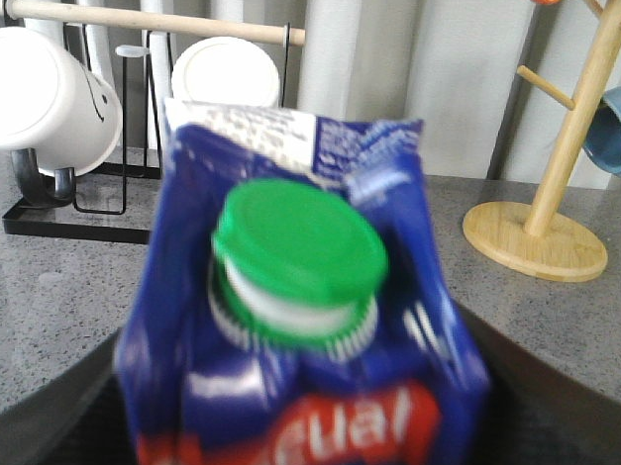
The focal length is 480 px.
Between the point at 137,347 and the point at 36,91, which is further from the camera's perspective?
the point at 36,91

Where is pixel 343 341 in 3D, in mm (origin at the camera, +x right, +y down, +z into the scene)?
(6, 18, 83)

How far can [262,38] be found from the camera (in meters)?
0.376

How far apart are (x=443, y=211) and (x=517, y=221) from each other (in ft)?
0.245

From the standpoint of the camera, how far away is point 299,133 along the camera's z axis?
0.106 m

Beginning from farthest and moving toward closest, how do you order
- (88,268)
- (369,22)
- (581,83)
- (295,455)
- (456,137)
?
(456,137) → (369,22) → (581,83) → (88,268) → (295,455)

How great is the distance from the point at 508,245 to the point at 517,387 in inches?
16.35

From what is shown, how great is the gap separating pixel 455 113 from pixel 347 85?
0.134 m

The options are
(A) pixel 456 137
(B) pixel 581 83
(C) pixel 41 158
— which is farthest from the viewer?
(A) pixel 456 137

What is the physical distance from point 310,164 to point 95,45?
0.495 metres

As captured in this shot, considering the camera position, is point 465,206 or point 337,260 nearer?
point 337,260

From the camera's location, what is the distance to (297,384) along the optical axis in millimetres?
79

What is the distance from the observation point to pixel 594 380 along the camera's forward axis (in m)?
0.338

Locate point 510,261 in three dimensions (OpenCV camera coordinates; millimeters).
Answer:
(182, 26, 446)

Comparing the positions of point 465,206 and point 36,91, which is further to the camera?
point 465,206

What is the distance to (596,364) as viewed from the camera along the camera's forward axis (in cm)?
35.2

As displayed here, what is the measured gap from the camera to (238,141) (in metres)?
0.104

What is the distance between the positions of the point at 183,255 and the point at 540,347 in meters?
0.342

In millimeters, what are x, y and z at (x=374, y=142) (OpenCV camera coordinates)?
(14, -20, 106)

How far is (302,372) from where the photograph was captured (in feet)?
0.262

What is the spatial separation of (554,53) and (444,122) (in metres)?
0.138

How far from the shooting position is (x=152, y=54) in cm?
38.9

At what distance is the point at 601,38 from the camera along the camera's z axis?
382 millimetres
